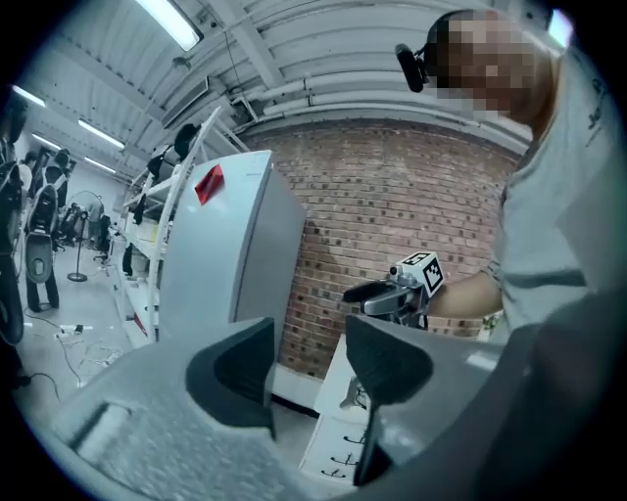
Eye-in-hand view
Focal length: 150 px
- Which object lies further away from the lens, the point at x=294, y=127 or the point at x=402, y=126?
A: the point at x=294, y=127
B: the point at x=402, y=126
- A: the point at x=294, y=127
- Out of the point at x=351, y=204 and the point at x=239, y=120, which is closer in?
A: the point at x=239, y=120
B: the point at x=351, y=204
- B: the point at x=351, y=204
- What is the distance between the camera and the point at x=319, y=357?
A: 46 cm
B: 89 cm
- B: 89 cm
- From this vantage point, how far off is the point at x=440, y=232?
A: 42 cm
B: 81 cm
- B: 81 cm
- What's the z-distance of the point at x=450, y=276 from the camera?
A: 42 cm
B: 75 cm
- B: 75 cm
